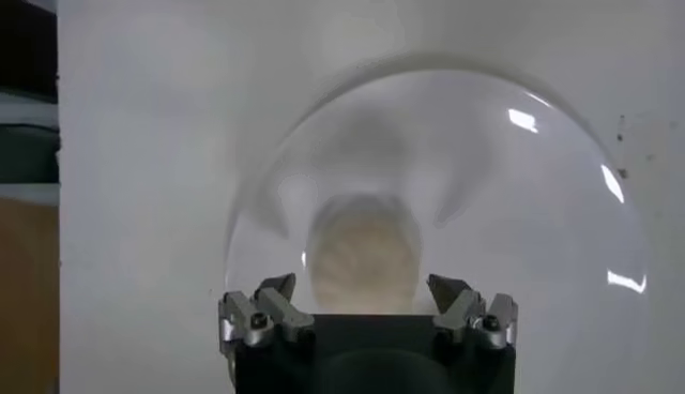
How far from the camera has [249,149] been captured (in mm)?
269

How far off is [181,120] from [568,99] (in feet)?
1.013

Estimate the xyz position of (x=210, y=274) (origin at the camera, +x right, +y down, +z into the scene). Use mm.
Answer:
(-104, 58, 268)

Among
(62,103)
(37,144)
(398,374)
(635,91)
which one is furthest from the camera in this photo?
(37,144)

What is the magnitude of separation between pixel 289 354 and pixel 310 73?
0.207 m

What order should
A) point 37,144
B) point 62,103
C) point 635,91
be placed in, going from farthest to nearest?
point 37,144
point 635,91
point 62,103

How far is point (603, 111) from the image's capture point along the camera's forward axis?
286 mm

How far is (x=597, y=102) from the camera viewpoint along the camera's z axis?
0.938ft

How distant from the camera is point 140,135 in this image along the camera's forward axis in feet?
0.864

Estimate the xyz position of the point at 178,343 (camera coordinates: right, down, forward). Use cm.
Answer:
(-12.9, 11.1, 26.7)

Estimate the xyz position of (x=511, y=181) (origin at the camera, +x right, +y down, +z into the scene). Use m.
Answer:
(0.132, -0.014, 0.279)

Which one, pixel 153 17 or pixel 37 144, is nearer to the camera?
pixel 153 17

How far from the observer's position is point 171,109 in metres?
0.265

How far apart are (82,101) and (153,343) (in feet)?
0.623

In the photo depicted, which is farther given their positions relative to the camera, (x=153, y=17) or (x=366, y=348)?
(x=153, y=17)

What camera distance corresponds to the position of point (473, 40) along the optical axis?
0.912 ft

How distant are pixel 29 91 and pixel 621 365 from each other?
97.6 centimetres

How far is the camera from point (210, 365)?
269mm

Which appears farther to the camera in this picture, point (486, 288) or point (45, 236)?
point (45, 236)

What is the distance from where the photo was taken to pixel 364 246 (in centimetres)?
27.2

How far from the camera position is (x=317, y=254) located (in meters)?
0.270

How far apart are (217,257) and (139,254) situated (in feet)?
0.192

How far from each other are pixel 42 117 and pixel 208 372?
0.745 metres
